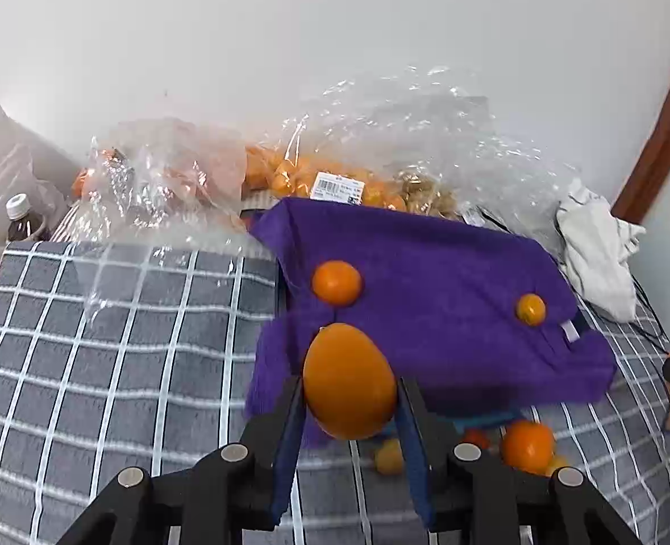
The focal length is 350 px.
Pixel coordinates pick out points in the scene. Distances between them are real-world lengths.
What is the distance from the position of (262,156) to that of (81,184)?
227 mm

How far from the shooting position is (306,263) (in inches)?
12.68

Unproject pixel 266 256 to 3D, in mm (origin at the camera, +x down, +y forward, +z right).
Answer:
(-16, 326, -65)

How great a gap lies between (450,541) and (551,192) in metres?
0.506

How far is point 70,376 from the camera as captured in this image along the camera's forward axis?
19.1cm

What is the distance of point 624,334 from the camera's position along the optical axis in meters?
0.369

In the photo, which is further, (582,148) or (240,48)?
(582,148)

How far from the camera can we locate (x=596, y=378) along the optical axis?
25.6cm

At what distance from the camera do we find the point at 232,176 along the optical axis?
1.085ft

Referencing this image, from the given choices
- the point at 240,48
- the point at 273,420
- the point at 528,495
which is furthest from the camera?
the point at 240,48

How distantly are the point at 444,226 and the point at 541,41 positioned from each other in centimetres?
35.5

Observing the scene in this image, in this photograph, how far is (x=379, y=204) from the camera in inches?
16.50

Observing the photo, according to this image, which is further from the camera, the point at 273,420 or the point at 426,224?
the point at 426,224

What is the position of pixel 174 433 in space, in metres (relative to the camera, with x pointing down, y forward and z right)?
(0.099, 0.185, -0.102)

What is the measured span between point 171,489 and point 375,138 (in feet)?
1.439

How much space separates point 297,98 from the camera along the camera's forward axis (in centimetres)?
42.3

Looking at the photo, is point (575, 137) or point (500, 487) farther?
point (575, 137)

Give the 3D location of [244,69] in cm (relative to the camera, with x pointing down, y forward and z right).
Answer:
(-26.4, 38.7, -11.9)

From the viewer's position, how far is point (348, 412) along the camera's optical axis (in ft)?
0.341

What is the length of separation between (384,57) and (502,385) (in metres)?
0.410

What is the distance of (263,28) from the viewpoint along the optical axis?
13.94 inches

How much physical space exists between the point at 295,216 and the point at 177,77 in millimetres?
270

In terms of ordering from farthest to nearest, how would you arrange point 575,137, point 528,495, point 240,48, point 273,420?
point 575,137 > point 240,48 > point 273,420 > point 528,495
